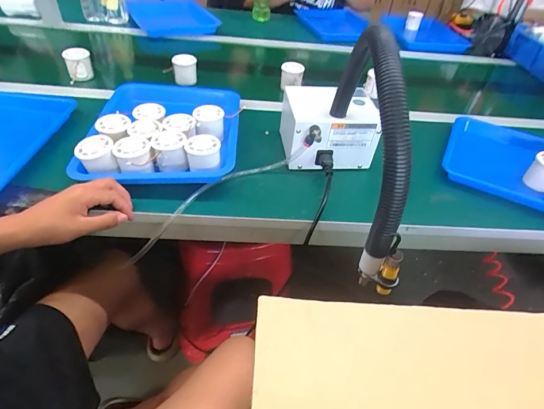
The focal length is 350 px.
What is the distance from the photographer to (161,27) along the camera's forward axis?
1.39 m

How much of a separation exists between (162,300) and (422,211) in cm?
65.7

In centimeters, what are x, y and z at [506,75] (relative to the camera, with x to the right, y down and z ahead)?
(77.5, -42.4, 114.6)

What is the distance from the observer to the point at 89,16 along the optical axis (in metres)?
1.14

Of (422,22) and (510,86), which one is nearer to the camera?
(510,86)

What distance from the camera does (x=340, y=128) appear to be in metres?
0.59

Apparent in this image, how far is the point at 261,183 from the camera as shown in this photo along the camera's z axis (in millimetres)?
609

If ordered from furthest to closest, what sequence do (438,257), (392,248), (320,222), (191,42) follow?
(191,42) > (438,257) > (320,222) > (392,248)

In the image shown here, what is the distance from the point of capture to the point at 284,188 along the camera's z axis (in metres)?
0.61

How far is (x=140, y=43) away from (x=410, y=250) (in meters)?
1.07

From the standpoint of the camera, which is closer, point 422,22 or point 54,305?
point 54,305

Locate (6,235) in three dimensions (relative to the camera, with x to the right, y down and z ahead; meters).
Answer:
(-0.334, 0.039, 0.437)

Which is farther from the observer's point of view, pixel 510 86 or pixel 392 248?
pixel 510 86

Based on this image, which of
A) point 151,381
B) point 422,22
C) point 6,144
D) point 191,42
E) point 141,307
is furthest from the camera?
point 422,22

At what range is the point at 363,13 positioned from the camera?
5.346 ft

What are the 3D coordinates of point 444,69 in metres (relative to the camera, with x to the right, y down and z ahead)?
(0.592, -0.462, 1.191)

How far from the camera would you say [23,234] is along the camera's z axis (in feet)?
1.45

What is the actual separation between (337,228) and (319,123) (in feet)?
0.58

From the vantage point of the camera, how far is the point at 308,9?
4.867ft

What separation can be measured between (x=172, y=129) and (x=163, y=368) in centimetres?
78.0

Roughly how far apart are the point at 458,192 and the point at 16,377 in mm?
764

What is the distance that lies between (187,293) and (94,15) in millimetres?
959

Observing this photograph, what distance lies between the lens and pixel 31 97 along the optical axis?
2.379ft
